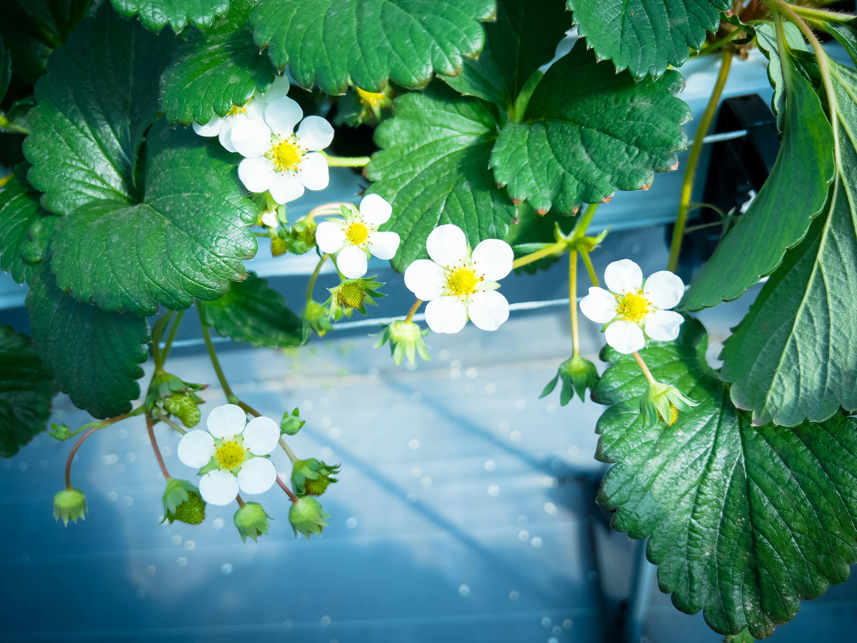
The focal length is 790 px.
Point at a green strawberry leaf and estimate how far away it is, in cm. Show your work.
Position in the image: (774, 203)
Edges: (714, 304), (824, 111)
Span in pixels = √((824 − 714)² + (304 − 111)²) = 222 px
Real span ≈ 5.9 cm
Distance = focal length × real span / span in pixels = 790 × 5.9 / 222 = 21.0 cm
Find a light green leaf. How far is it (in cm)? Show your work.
Position in the image: (161, 230)
Edges: (72, 291), (236, 179)
Span in pixels = √((236 − 72)² + (291 − 179)²) = 199 px
Real span ≈ 5.4 cm
Distance = focal length × real span / span in pixels = 790 × 5.4 / 199 = 21.4 cm
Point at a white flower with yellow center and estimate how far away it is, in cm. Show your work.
Position in the image: (461, 280)
Edges: (432, 230), (489, 329)
Span in pixels = √((489 − 432)² + (329 − 230)²) = 114 px
Real span ≈ 3.2 cm
Distance = focal length × real span / span in pixels = 790 × 3.2 / 114 = 22.2 cm
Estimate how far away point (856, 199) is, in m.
0.210
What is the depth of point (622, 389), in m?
0.235
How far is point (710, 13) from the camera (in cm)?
20.6
